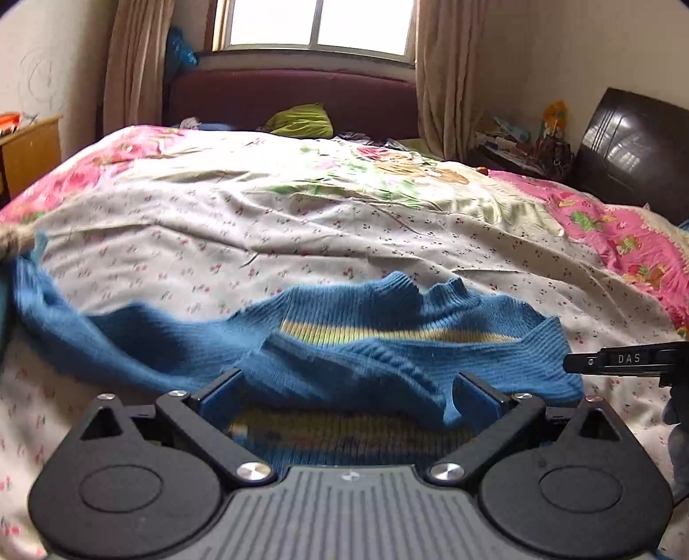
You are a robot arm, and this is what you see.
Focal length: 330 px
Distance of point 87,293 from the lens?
Around 27.5 cm
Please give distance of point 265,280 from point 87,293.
Around 20.7 cm
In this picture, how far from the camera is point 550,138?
Around 126.8 cm
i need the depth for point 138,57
Around 143.0 cm
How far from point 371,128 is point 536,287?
Around 179.7 cm
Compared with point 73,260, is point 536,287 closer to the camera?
No
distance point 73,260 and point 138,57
Around 203.4 cm
